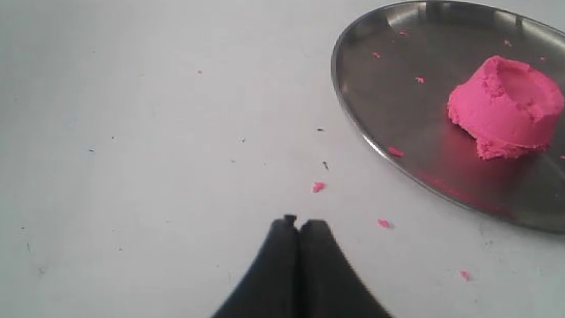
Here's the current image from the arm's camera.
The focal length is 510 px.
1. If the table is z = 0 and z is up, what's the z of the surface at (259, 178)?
about 0.0 centimeters
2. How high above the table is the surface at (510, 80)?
about 3.4 centimeters
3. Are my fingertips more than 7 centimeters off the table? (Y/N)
Y
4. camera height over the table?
about 22.6 centimeters
